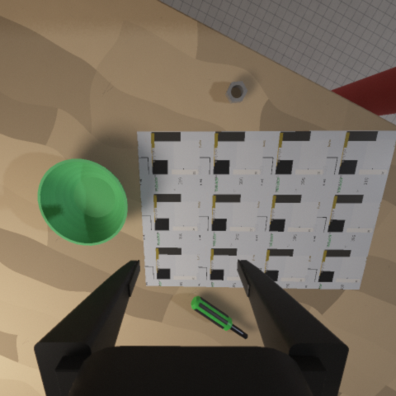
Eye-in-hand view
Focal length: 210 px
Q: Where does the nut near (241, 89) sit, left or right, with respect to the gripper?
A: Right
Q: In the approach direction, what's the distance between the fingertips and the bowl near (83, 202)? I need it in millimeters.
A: Approx. 114 millimeters
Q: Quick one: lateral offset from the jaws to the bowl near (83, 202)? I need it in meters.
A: 0.133 meters left
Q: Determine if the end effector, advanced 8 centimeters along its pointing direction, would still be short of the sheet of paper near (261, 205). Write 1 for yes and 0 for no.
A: 1
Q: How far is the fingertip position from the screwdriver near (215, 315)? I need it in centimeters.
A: Approx. 17.6 centimeters
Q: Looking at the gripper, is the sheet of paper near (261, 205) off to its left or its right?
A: Right
